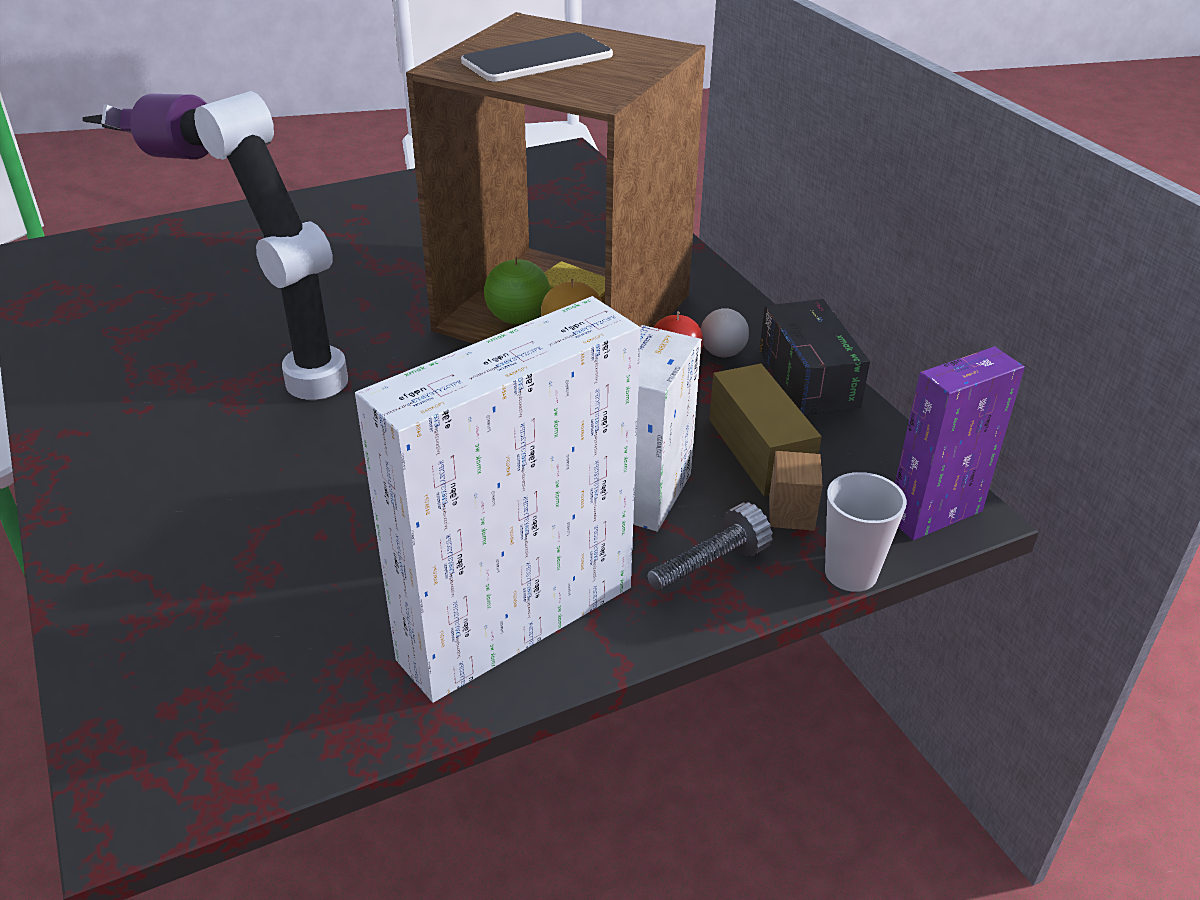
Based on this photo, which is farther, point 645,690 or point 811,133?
point 811,133

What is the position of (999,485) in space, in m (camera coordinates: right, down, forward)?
(0.529, 0.047, 1.492)

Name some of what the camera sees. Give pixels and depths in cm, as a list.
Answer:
- block (758, 421): 112.3 cm
- box (813, 356): 121.4 cm

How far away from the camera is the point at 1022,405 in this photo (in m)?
1.412

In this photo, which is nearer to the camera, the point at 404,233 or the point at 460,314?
the point at 460,314

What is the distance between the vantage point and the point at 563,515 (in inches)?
35.72

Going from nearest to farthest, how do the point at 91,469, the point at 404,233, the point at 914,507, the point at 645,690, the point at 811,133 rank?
the point at 645,690
the point at 914,507
the point at 91,469
the point at 404,233
the point at 811,133

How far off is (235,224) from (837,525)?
1004 millimetres

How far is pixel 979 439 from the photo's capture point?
3.400 feet

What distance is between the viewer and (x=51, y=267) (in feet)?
4.838

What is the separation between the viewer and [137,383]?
1271 millimetres

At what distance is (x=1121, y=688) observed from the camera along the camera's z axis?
138.6 centimetres

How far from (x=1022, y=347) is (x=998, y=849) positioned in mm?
803

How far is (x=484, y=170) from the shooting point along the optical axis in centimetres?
135.1

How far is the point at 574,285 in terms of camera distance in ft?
4.270

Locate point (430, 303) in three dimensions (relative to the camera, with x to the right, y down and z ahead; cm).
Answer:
(-20.1, -17.4, 133.8)

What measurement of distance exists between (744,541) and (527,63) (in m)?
0.543

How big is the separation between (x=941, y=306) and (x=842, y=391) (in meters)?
0.359
